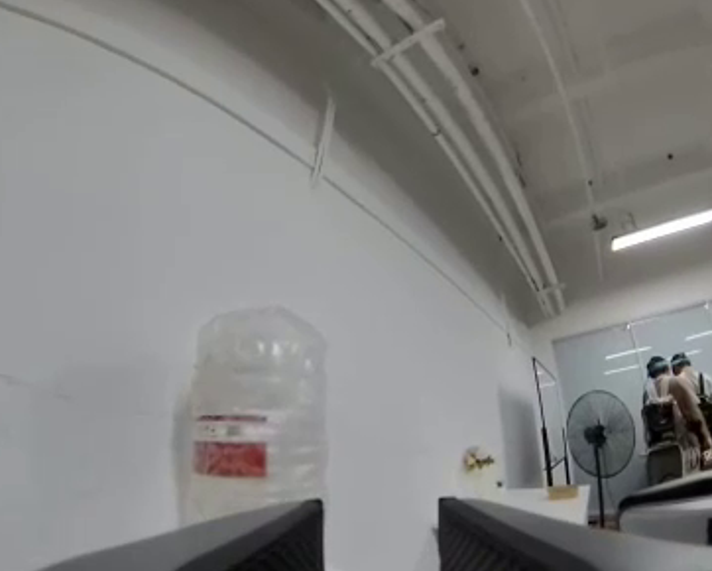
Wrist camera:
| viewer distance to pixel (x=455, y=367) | 1.558 m |
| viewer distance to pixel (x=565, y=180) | 2.894 m |
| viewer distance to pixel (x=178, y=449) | 0.498 m |
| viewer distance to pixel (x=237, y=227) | 0.842 m |
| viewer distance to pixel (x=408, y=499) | 0.898 m |
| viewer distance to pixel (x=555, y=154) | 2.665 m |
